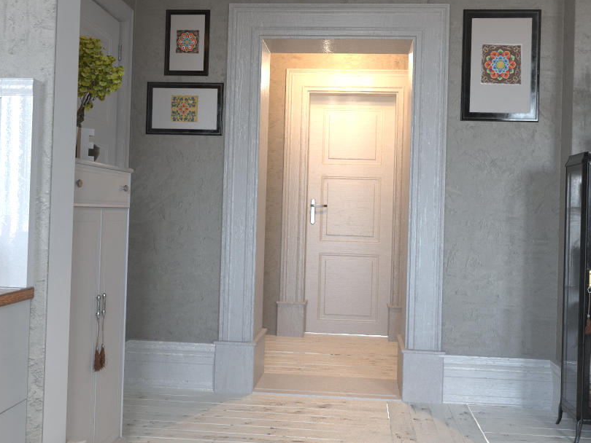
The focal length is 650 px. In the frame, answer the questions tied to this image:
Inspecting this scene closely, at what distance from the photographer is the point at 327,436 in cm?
326

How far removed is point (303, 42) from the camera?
13.3ft

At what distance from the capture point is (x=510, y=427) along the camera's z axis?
3.46m

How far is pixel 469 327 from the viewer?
3890mm

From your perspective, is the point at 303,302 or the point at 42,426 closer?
the point at 42,426

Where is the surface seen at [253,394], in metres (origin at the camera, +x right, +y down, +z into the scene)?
(-0.25, 1.05, 3.95)

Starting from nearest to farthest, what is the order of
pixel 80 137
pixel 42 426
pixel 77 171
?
pixel 42 426
pixel 77 171
pixel 80 137

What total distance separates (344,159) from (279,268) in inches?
45.8

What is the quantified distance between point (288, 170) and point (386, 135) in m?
0.96

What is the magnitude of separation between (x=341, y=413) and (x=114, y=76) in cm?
217

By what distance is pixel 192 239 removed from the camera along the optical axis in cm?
405

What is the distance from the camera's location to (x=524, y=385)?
3848 millimetres

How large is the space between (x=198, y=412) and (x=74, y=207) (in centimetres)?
166

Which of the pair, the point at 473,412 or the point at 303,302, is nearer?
the point at 473,412

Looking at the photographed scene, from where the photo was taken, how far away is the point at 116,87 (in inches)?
110

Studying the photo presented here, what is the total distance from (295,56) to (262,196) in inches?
81.2

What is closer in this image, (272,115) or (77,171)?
(77,171)

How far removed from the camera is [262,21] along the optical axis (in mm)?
3970

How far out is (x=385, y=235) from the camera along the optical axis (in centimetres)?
589

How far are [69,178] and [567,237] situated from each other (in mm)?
2579

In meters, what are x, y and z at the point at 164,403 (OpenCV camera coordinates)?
(-0.75, 1.04, 3.74)

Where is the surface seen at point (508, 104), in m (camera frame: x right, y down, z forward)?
(1.28, -0.70, 3.84)

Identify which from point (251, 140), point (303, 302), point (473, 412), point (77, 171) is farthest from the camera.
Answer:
point (303, 302)
